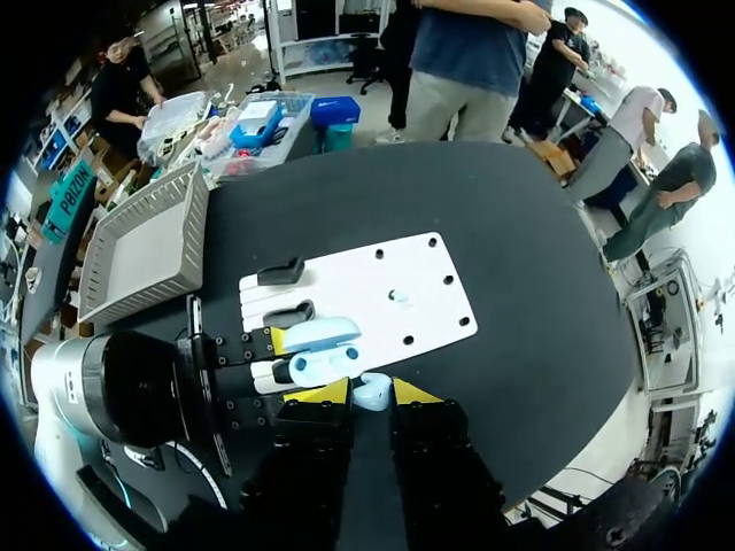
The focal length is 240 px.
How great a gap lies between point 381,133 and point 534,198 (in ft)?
4.970

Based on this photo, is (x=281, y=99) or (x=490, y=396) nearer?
(x=490, y=396)

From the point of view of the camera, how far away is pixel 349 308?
11.87 inches

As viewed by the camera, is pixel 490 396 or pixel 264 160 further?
pixel 264 160

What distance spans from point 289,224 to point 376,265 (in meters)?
0.152

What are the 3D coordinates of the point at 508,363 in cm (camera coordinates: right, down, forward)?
(19.4, 10.8, 29.6)

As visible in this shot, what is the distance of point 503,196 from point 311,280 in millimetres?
391

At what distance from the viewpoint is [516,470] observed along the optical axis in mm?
239

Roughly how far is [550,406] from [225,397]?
0.481 m

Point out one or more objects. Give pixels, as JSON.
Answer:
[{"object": "pale earbud", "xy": [370, 394]}]

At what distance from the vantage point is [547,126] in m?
1.657

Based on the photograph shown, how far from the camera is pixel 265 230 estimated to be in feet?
1.135

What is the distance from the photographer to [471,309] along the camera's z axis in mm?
320

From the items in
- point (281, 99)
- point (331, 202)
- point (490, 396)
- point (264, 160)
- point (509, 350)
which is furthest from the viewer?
point (281, 99)

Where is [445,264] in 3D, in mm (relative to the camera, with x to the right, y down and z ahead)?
(102, -33, 332)

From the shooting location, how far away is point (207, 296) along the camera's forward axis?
302 mm

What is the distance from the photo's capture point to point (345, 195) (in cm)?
37.5

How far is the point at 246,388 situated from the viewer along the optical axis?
0.863ft
